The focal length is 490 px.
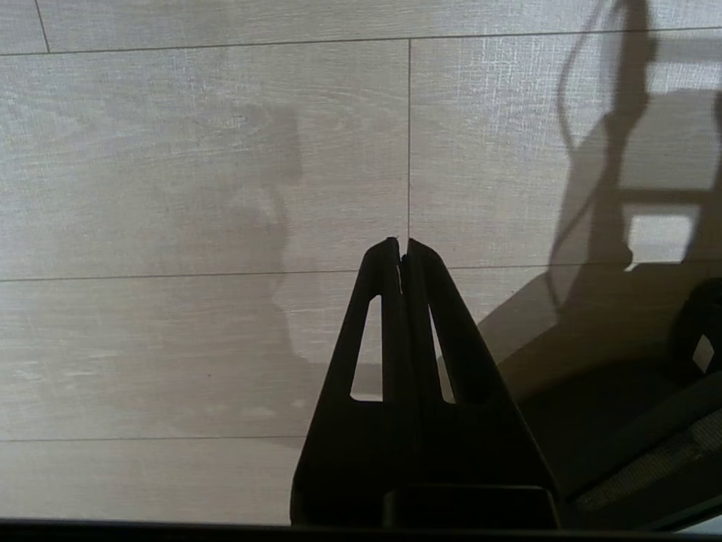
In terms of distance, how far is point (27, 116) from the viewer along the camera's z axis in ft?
1.34

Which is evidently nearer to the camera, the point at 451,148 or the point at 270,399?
the point at 451,148

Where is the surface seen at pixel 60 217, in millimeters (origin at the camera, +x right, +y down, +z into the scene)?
(-274, -49, 443)

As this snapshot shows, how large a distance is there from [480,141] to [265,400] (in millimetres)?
337

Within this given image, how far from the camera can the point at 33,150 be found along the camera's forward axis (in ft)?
1.38

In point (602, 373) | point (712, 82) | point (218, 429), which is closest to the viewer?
point (712, 82)

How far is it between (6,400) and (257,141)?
1.335 feet

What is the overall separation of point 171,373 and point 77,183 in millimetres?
207

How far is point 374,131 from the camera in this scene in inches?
16.19

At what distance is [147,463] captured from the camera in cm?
55.9

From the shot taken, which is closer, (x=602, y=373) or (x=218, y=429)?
(x=602, y=373)

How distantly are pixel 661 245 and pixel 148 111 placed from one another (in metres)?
0.47

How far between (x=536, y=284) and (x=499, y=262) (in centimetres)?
4.4

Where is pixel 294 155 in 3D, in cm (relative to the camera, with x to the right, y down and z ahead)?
(-5.7, -9.9, 42.0)

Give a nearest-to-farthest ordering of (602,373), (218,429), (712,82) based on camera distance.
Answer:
(712,82), (602,373), (218,429)

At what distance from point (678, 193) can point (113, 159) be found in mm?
495

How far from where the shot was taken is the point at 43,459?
1.834 ft

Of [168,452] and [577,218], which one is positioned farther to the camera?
[168,452]

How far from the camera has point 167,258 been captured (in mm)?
458

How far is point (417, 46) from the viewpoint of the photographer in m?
0.39

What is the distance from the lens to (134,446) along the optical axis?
1.802 ft

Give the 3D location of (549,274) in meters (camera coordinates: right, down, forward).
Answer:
(0.178, 0.003, 0.462)

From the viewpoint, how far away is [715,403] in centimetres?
29.4
